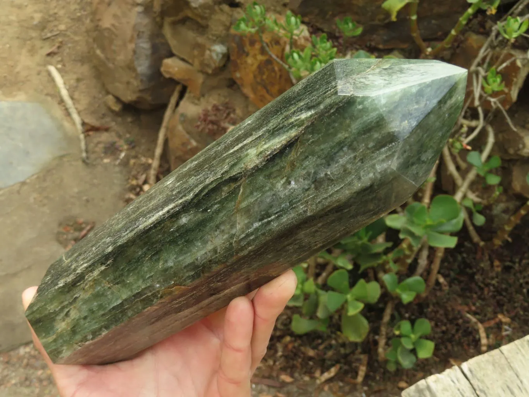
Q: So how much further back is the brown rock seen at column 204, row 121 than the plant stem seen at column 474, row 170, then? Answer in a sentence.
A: The brown rock seen at column 204, row 121 is farther from the camera than the plant stem seen at column 474, row 170 by 17.6cm.
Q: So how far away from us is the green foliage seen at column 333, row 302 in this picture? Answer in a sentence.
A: The green foliage seen at column 333, row 302 lies at roughly 66.6cm from the camera.
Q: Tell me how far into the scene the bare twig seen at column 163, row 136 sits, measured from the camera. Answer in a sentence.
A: In this image, the depth of the bare twig seen at column 163, row 136 is roughly 102.6cm.
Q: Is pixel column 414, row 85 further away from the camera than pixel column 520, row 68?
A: No
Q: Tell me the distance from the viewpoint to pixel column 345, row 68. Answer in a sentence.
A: Pixel column 345, row 68 is at a depth of 46.4cm.
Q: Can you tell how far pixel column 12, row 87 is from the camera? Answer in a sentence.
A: Along the camera's viewing axis, pixel column 12, row 87 is 101.6cm out.
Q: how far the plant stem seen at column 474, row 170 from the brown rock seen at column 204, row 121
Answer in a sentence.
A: Measured point to point, the plant stem seen at column 474, row 170 and the brown rock seen at column 204, row 121 are 38.2cm apart.
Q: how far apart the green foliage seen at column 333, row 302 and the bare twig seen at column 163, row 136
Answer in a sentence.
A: Measured in 3D, the distance from the green foliage seen at column 333, row 302 to the bare twig seen at column 163, row 136 is 48.1cm.
